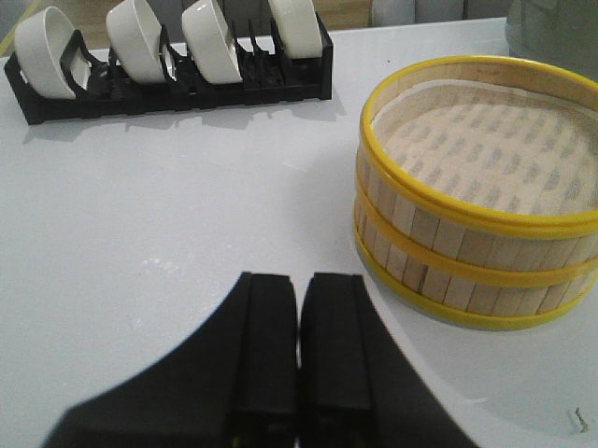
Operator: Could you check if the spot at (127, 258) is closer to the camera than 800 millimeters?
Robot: Yep.
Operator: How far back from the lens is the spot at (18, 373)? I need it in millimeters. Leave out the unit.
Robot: 349
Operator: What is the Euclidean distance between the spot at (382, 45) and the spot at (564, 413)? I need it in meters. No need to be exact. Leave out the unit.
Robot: 0.62
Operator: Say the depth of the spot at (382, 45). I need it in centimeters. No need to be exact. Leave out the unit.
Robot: 78
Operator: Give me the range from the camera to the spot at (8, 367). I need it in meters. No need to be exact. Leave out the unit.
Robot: 0.35
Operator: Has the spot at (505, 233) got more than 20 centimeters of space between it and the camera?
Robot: Yep.
